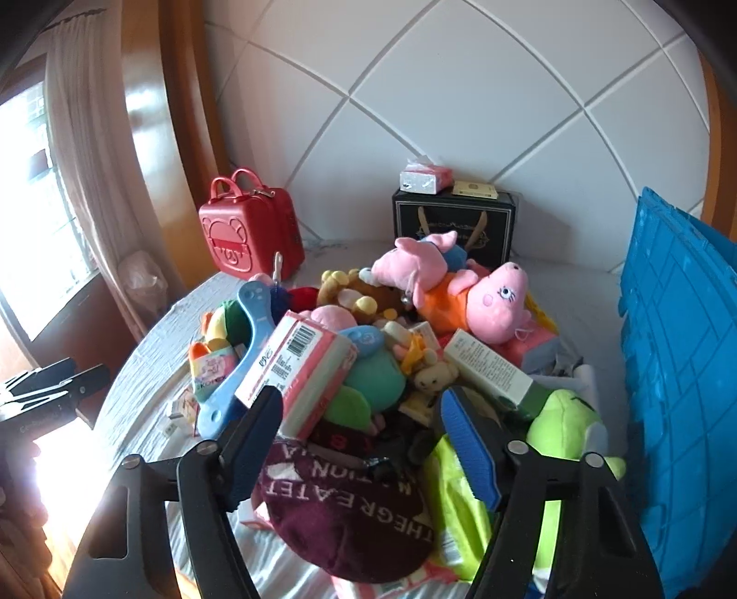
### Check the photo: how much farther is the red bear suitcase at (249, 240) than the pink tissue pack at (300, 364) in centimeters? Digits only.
31.4

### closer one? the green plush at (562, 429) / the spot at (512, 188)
green plush at (562, 429)

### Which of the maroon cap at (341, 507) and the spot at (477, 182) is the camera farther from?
spot at (477, 182)

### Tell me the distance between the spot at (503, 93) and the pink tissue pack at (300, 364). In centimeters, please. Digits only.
69.3

